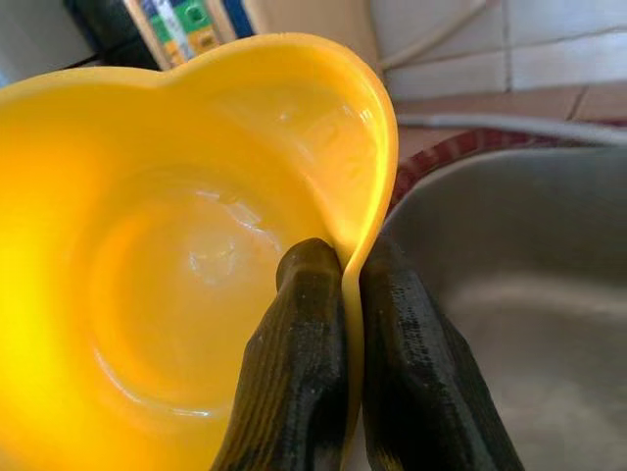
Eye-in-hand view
Tell me the distance from the viewpoint to the spot at [503, 288]. Answer in meters. Return JSON. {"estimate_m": 0.341}
What depth would a depth sensor at the camera report for the spot at [531, 270], in meters? Return JSON. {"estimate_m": 0.330}
Give the depth of the spot at [612, 32] relative to the camera. Answer in meters. Return JSON. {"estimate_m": 0.286}
